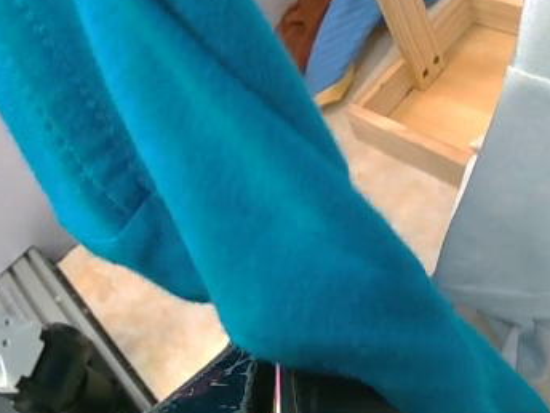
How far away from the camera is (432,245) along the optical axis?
0.658m

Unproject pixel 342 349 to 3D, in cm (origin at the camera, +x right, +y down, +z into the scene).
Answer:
(1.0, 2.1, 8.9)

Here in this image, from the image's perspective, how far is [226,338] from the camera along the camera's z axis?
69.7 cm

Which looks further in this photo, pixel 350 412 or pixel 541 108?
pixel 541 108

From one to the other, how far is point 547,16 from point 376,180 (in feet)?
1.731

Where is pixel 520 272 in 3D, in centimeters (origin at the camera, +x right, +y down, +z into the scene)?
(11.4, 3.1, 28.7)

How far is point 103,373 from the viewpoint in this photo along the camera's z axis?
2.420 feet

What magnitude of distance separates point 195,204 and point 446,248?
0.736ft

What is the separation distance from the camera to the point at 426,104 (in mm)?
769

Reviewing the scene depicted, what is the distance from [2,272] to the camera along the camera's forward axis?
910 mm

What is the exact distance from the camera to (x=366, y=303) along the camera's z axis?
89mm

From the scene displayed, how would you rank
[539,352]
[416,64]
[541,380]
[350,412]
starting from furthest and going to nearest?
1. [416,64]
2. [541,380]
3. [539,352]
4. [350,412]

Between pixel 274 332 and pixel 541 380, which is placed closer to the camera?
pixel 274 332

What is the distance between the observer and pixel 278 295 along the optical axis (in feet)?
0.284

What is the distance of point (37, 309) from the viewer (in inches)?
33.19

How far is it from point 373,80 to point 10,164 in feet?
1.586

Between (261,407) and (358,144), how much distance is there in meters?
0.716

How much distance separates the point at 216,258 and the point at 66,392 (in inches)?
22.72

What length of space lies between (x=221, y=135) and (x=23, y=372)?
559 mm

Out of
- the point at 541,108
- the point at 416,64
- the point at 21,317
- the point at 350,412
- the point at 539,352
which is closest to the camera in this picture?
the point at 350,412

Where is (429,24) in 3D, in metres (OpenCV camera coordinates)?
(0.183, -0.214, 0.738)

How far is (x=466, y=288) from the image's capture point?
0.300m

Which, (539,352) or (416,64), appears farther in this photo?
(416,64)
